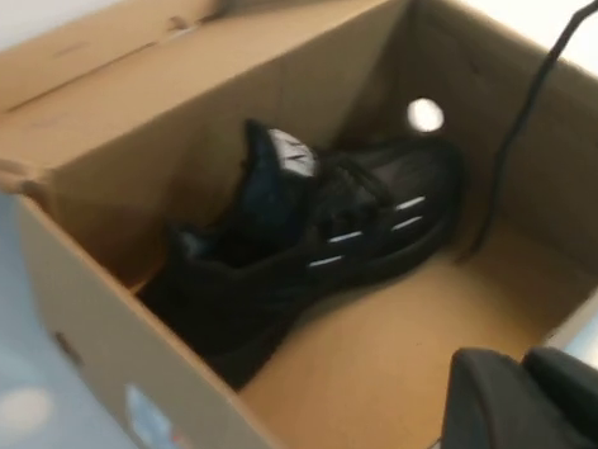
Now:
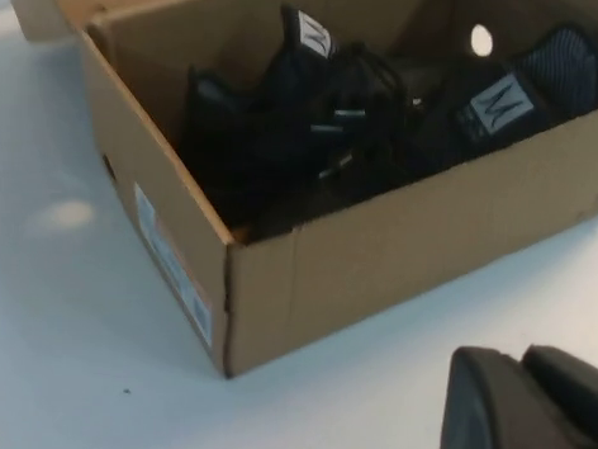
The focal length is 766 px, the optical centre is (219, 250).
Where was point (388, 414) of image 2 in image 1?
out of view
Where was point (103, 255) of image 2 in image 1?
out of view
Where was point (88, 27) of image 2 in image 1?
[24, 185]
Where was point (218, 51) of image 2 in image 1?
[172, 178]
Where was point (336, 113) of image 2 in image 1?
[332, 241]
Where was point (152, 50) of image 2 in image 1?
[101, 195]
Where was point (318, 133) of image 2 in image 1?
[318, 267]
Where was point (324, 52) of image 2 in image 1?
[308, 172]
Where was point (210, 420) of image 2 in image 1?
out of view
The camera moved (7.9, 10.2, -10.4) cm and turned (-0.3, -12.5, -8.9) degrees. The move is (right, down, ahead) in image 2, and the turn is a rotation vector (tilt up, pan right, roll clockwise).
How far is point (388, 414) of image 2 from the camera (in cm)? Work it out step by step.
In image 1: out of view, so can't triangulate
Depth by eye ≈ 44.9 cm
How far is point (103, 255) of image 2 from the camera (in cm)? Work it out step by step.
In image 1: out of view, so can't triangulate
Depth by eye ≈ 52.8 cm
